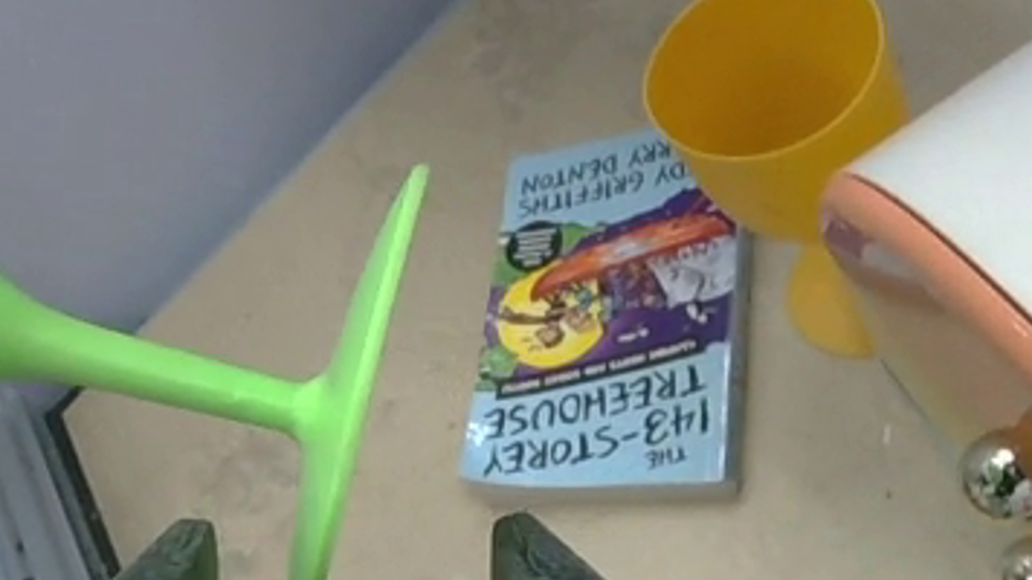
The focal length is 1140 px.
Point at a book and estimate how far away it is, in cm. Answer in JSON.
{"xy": [616, 314], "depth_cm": 56.4}
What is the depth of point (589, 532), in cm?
54.8
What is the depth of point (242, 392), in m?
0.160
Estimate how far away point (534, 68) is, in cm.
69.5
